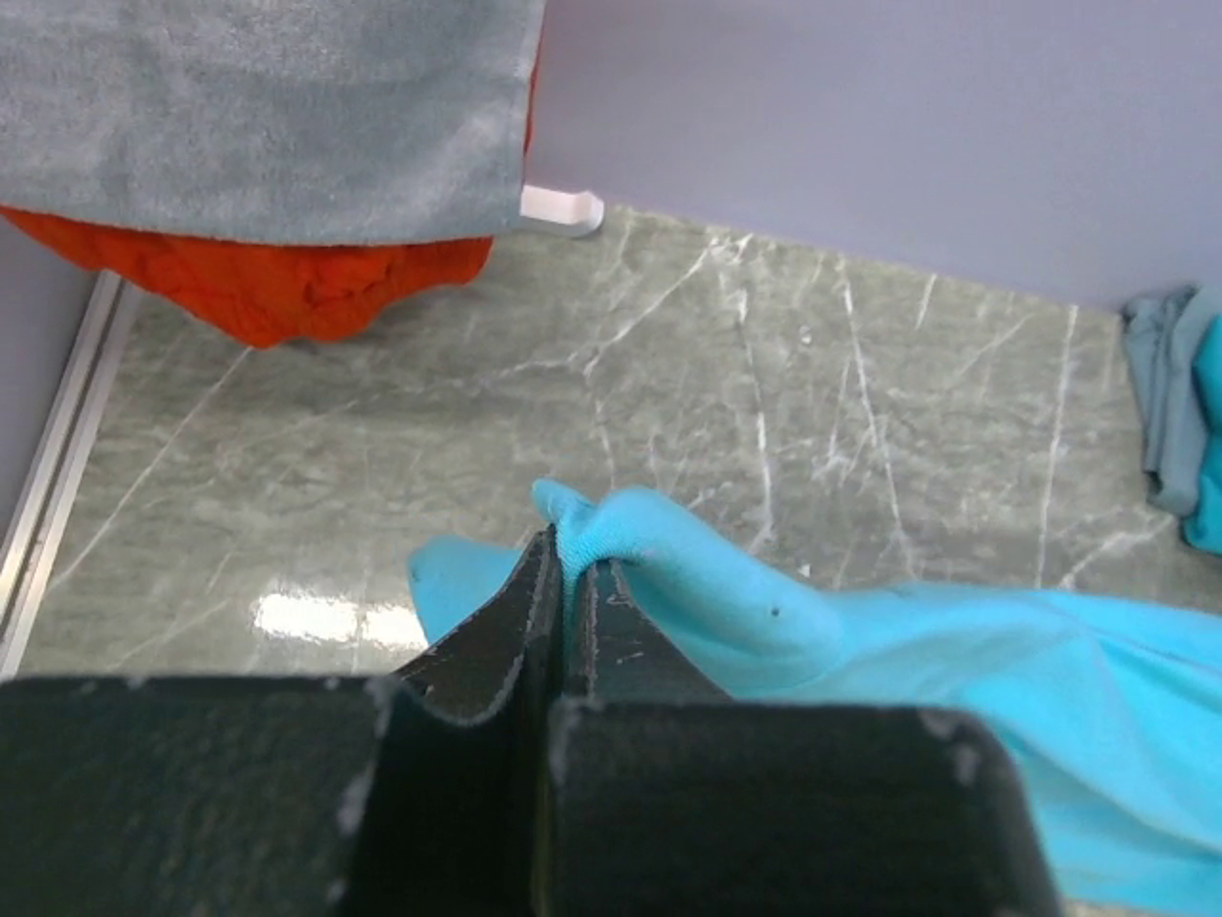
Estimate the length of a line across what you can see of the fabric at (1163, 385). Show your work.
Actual size ≈ 19.4 cm
Endpoints: (1150, 501), (1174, 293)
Size in the image = √((1174 − 1150)² + (501 − 293)²) = 209 px
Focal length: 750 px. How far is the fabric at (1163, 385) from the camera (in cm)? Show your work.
Depth = focal length × actual size / size in the image = 750 × 19.4 / 209 = 69.6 cm
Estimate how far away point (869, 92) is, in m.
0.51
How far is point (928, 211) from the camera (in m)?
0.61
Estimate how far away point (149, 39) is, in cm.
25.2
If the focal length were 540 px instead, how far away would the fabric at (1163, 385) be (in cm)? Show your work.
Depth = focal length × actual size / size in the image = 540 × 19.4 / 209 = 50.1 cm
